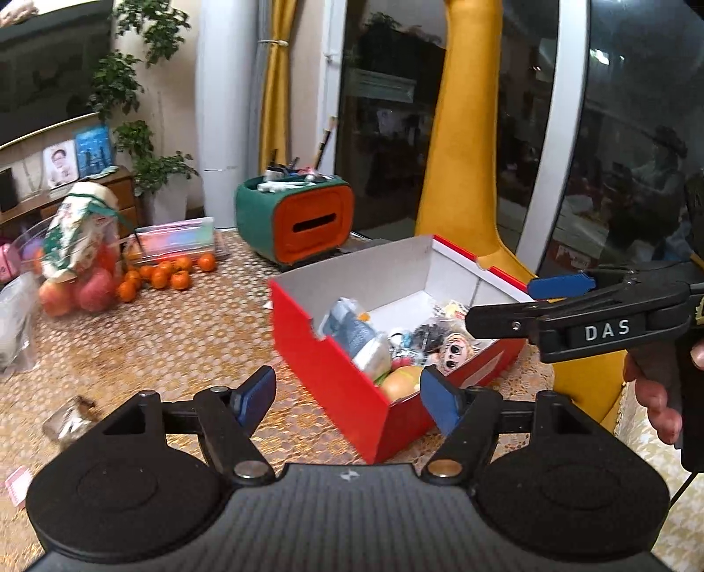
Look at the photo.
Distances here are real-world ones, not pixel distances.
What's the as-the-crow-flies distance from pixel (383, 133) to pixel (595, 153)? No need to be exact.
1354 mm
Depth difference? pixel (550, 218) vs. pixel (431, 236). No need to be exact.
423 mm
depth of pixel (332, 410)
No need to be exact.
323 mm
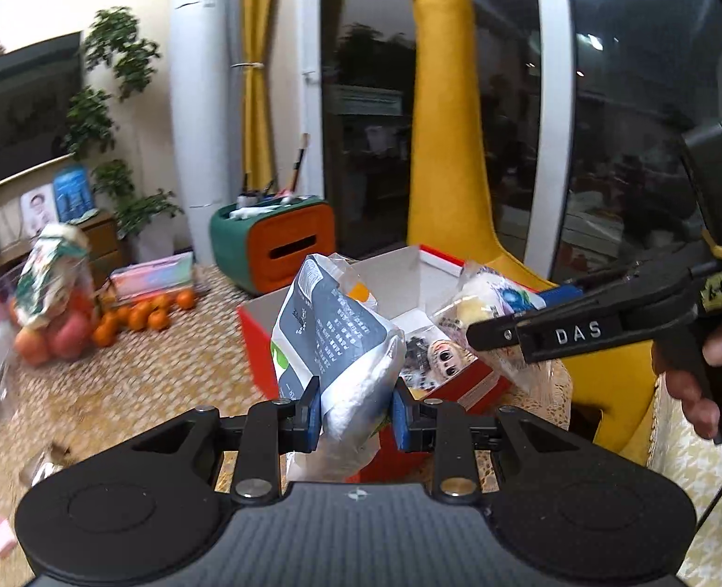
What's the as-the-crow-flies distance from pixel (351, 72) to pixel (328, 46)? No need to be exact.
277 mm
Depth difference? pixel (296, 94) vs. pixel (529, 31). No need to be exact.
573 mm
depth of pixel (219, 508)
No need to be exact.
50 mm
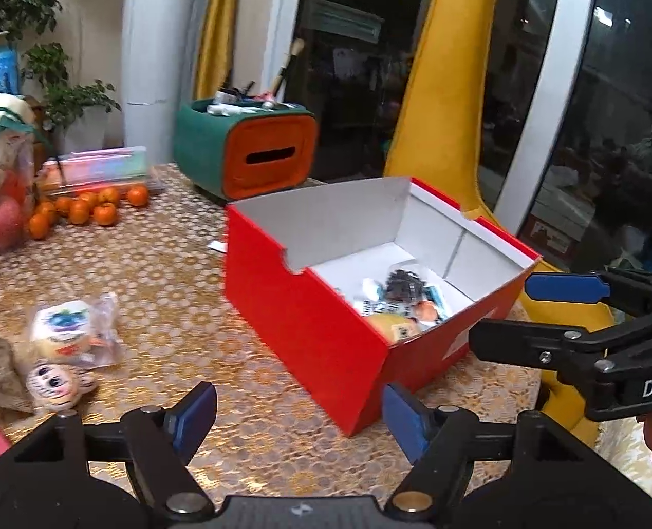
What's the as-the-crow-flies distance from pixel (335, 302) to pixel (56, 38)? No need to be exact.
1795 mm
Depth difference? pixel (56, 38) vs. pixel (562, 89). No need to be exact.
322 mm
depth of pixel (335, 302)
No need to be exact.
261 mm
